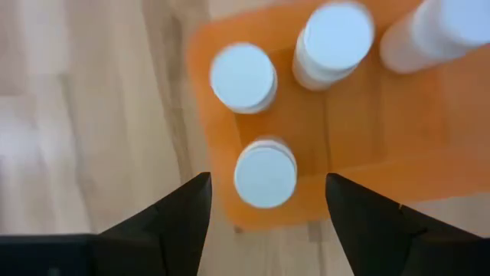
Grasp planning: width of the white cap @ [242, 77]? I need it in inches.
1.4in.
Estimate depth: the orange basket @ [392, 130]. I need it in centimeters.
20.1cm.
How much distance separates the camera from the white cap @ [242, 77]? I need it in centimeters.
13.9cm.
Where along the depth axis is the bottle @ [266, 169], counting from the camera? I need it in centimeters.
14.3cm.
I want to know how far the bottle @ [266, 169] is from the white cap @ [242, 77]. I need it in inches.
2.1in.
